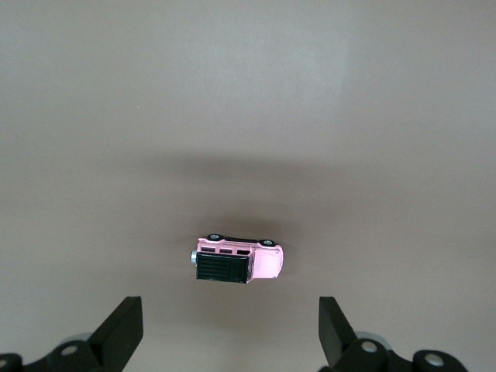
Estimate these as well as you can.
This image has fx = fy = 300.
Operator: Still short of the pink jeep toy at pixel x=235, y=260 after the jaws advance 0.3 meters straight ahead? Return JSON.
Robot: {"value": false}
